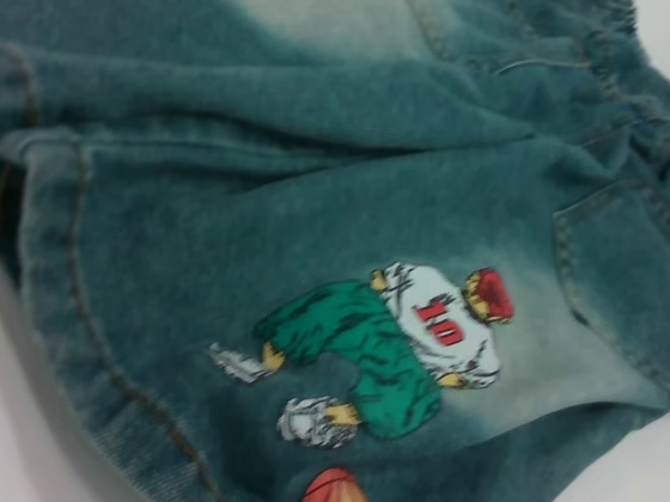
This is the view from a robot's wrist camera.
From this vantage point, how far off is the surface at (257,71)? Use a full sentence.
In camera coordinates, the surface at (257,71) has a depth of 25.1 centimetres.
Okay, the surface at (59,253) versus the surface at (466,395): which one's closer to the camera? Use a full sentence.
When the surface at (59,253) and the surface at (466,395) are compared by distance to the camera, the closer is the surface at (59,253).
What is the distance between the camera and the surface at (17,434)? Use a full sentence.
The photo places the surface at (17,434) at a depth of 17.7 centimetres.
